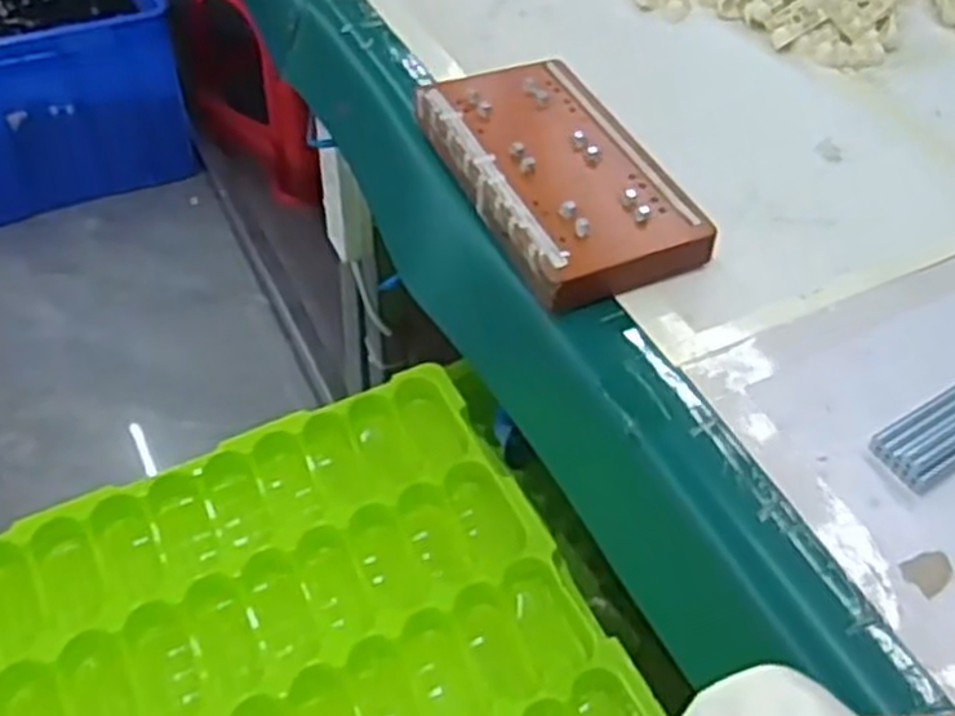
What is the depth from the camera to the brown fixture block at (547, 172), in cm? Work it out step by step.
Edge pixels: (455, 78), (649, 285)
True span across the line of sight ~ 18.9 cm
Span in the image = sqrt((649 - 455)**2 + (285 - 78)**2) = 284 px
Focal length ~ 970 px
Depth = focal length * true span / span in the image = 970 * 18.9 / 284 = 64.6 cm
